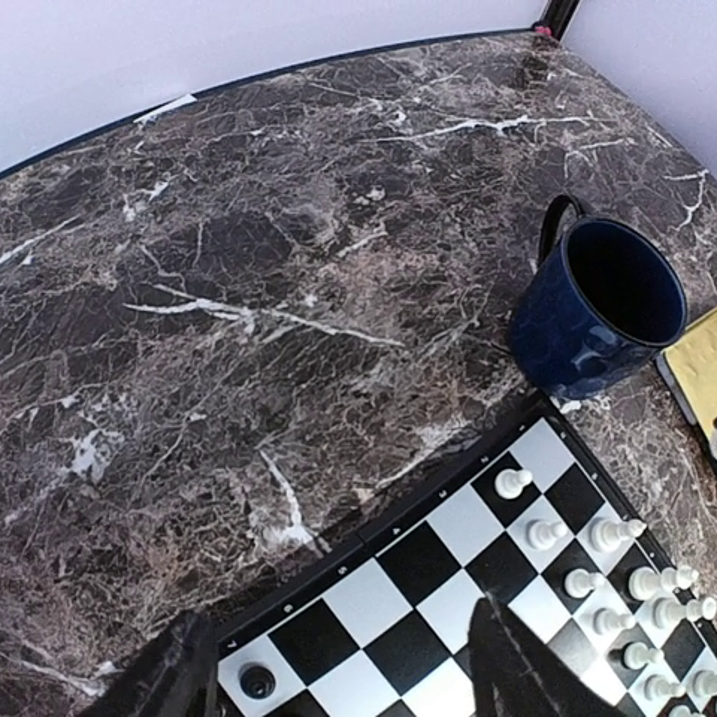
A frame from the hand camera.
Depth-wise, along the approach, the dark blue mug @ column 602, row 257 lies in front of the fingers by 0.231 m.
Laterally, the board @ column 363, row 638 lies away from the gripper tips by 0.012 m right.
The remaining forward travel before the fingers are even with the board @ column 363, row 638 is 0.082 m.
The end effector points straight at the dark blue mug @ column 602, row 257 after shifting 0.168 m right and 0.028 m up.
To line up with the white pawn @ column 513, row 481, the gripper must shift right.
Moving straight along its axis, the tool tip reaches the level of the white pawn @ column 513, row 481 after 0.144 m.
